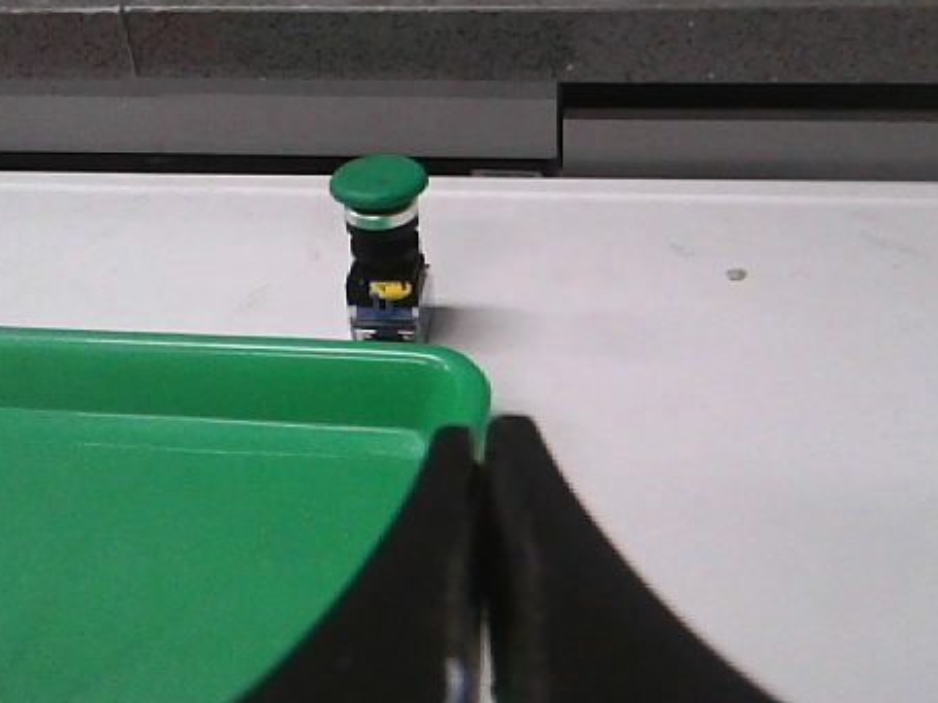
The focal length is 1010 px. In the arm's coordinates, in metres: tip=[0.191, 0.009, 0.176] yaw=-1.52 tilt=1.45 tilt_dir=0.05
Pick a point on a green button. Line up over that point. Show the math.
Green button: at (380, 240)
Where the gripper would land: below the image
Error right in the image ≈ -0.044 m
Error up in the image ≈ 0.257 m
Image right, in the arm's axes = (cos(yaw), sin(yaw)) = (cos(-1.52), sin(-1.52)) = (0.051, -0.999)
Image up, in the arm's axes = (-sin(yaw), cos(yaw)) = (0.999, 0.051)
Move = error right × image right + error up × image up = -0.044 × (0.051, -0.999) + 0.257 × (0.999, 0.051) = (0.254, 0.057) m
Target = tip + move = (0.191, 0.009) + (0.254, 0.057) = (0.445, 0.066) m
Length of the move = √(0.254² + 0.057²) = 0.260 m
Lined up before moving (within 0.02 m)? 0.260 ≥ 0.02, so no
